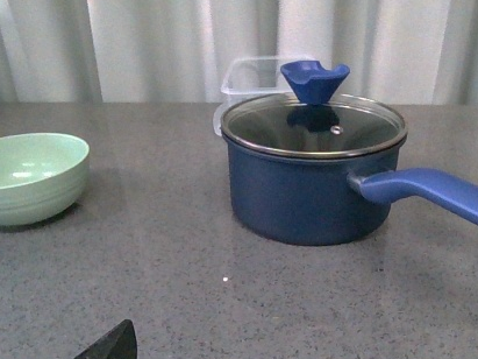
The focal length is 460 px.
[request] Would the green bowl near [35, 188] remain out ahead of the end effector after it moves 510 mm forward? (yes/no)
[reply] no
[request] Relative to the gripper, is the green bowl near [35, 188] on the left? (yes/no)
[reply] yes
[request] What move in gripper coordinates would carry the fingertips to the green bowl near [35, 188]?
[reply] left: 221 mm, down: 99 mm, forward: 287 mm
